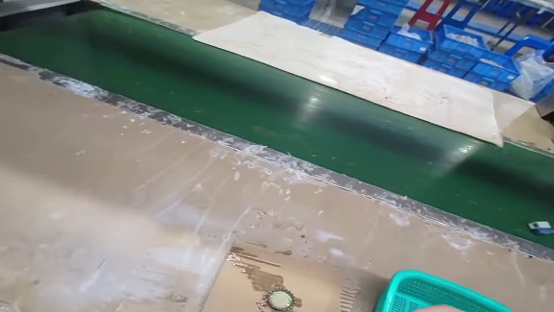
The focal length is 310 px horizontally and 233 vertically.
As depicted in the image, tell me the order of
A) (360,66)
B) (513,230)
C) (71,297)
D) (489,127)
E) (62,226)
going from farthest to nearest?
(360,66) > (489,127) > (513,230) > (62,226) > (71,297)

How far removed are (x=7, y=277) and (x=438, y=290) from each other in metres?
0.46

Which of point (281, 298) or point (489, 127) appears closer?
point (281, 298)

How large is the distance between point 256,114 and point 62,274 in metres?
0.48

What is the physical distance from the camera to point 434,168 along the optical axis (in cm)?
63.3

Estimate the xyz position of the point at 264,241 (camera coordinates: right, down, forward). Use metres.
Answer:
(-0.016, 0.144, 0.369)

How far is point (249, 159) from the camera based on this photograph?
502mm

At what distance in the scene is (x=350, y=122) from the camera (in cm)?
69.6

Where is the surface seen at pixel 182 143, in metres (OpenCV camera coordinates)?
(-0.152, -0.024, 0.494)

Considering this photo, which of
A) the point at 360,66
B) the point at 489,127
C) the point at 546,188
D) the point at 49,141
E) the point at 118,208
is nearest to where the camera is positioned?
the point at 118,208

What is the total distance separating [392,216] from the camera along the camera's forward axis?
18.78 inches

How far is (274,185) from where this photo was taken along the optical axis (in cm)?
46.6

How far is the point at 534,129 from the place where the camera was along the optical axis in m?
0.96

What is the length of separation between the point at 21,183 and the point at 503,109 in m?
1.21

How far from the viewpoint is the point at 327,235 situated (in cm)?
41.0

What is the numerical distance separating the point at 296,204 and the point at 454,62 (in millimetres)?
3363

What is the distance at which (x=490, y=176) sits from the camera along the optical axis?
0.66 meters

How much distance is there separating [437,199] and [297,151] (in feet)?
0.86

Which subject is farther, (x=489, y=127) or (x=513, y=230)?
(x=489, y=127)

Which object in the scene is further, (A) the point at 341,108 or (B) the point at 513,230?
(A) the point at 341,108

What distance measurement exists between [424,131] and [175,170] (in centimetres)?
57.6

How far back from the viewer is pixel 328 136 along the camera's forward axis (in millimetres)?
625

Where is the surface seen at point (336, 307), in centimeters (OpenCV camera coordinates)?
(6.8, 22.3, 30.7)
